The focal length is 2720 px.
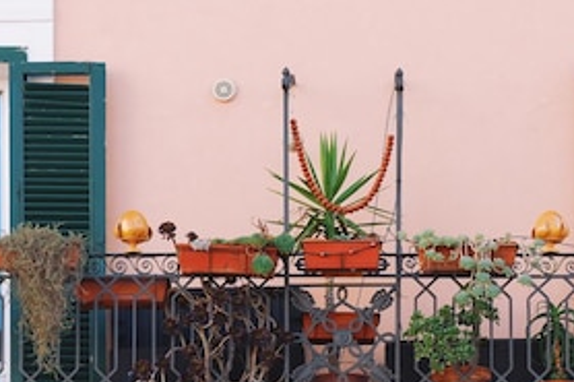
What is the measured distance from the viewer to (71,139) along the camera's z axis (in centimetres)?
1313

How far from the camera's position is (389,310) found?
13132 mm

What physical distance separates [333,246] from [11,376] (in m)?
1.73

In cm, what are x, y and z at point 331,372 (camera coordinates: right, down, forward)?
(21, 84, 1259)

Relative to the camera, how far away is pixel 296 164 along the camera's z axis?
43.5ft

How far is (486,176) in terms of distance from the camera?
43.6ft

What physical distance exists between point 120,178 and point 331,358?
152 cm

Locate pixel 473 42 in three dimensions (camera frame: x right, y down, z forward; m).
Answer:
(0.92, -0.73, 13.40)

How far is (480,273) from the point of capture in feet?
40.8

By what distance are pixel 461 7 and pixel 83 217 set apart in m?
2.14

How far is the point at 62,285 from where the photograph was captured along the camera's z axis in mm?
12453

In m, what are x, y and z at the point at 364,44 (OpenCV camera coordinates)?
(0.38, -0.72, 13.40)

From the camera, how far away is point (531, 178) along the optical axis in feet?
43.6

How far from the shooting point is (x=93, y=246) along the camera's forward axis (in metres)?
13.1

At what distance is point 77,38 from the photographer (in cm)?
1339

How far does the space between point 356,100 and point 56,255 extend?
1.82 m

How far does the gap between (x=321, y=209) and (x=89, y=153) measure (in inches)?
46.9

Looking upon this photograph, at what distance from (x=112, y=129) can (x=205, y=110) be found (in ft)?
1.52
